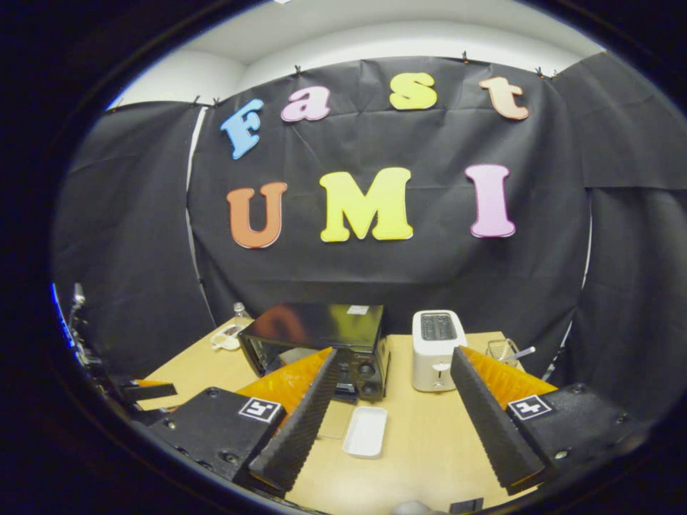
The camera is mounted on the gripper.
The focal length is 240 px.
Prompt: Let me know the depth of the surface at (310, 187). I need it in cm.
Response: About 86.8 centimeters.

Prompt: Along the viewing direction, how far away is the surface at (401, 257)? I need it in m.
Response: Close to 0.798 meters.

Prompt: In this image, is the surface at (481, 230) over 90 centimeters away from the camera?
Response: No

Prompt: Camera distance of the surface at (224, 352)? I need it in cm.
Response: It's roughly 70.6 centimeters from the lens.

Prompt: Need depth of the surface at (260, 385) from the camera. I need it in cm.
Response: 9.4 centimeters, roughly.

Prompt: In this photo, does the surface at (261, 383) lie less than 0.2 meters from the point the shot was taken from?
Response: Yes

